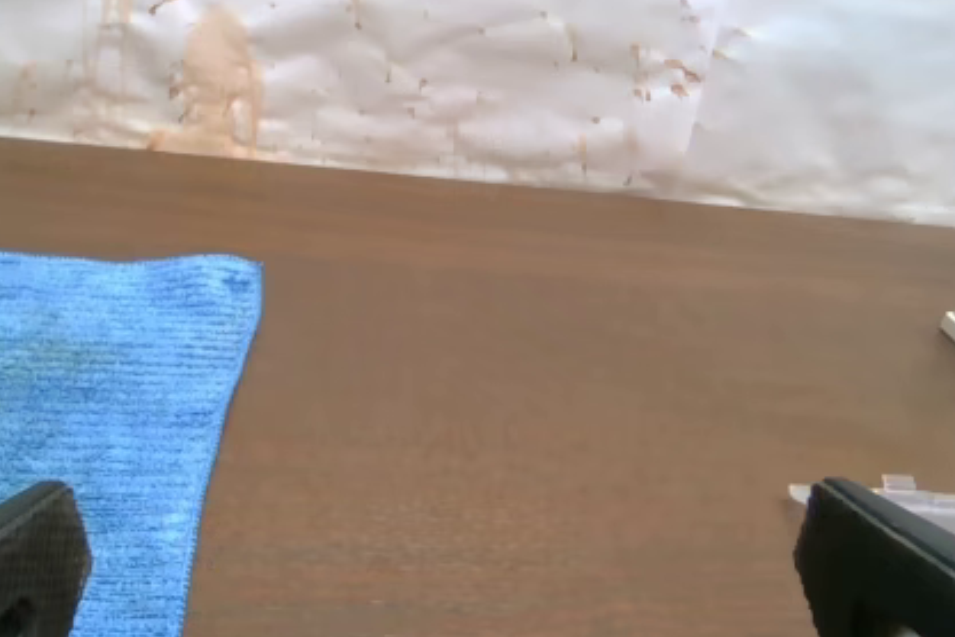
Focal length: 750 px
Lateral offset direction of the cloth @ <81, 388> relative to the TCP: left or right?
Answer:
left
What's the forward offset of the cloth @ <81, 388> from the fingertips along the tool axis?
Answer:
8.0 in
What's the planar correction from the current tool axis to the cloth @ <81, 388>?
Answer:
6.9 in to the left / 5.4 in down
